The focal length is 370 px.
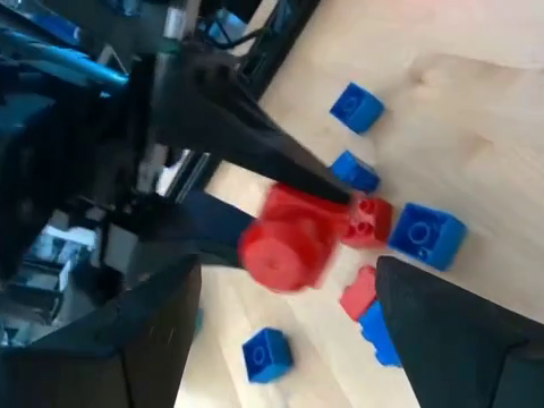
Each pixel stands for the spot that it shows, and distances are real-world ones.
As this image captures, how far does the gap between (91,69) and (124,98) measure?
0.92 inches

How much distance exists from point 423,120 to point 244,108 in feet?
0.577

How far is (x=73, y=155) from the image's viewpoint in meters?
0.132

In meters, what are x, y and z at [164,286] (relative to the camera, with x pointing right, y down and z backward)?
(-0.024, 0.018, -0.080)

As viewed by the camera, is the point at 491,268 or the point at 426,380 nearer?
the point at 426,380

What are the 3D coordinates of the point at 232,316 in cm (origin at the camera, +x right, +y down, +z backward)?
(-4.0, 11.5, -37.2)

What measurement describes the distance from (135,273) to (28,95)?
2.98 inches

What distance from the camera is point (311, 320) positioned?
293 mm

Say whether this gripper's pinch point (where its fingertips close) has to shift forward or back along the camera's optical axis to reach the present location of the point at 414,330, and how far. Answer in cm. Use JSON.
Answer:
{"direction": "back", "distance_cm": 2.0}

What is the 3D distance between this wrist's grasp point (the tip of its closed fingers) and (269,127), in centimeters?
6.8

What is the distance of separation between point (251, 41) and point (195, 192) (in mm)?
437

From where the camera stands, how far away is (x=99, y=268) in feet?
0.531

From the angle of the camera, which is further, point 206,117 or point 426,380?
point 206,117

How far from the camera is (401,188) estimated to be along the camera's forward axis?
0.891 feet

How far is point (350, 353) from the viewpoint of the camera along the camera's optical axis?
0.255m

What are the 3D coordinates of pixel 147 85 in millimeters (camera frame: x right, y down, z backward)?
(-46, -44, -136)

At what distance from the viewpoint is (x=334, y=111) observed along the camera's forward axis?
1.075 ft

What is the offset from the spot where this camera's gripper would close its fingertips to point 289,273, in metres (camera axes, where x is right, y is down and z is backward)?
(-0.001, 0.003, -0.015)

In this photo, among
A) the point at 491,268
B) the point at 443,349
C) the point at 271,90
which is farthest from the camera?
the point at 271,90

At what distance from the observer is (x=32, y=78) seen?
0.406 ft

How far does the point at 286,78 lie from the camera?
0.461 m

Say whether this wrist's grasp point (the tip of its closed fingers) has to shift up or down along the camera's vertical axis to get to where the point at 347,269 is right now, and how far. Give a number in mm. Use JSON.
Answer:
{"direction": "down", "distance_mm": 30}

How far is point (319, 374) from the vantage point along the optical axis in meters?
0.269

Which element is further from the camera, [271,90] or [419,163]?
[271,90]

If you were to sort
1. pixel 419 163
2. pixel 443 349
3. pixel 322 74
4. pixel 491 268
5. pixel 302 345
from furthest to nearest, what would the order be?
pixel 322 74 > pixel 302 345 > pixel 419 163 > pixel 491 268 > pixel 443 349

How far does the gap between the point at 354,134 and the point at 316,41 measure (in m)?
0.167

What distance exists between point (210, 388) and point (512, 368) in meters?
0.352
